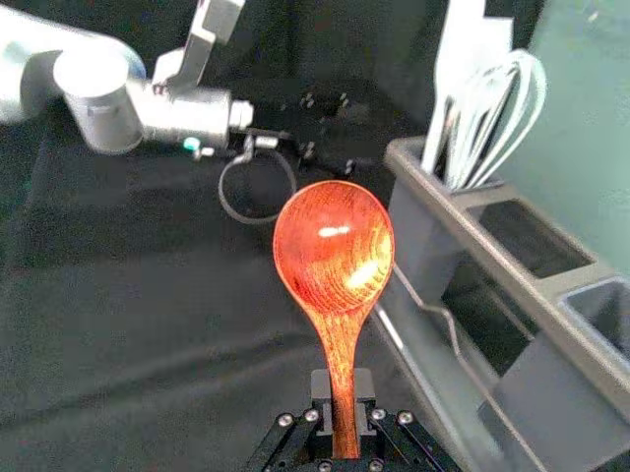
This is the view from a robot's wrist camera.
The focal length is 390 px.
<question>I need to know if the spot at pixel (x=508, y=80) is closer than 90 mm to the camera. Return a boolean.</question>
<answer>False</answer>
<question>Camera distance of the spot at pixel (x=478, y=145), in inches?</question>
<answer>10.4 in.</answer>
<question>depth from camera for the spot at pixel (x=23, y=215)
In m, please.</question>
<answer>0.419 m.</answer>
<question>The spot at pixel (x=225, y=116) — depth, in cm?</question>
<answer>37.1 cm.</answer>
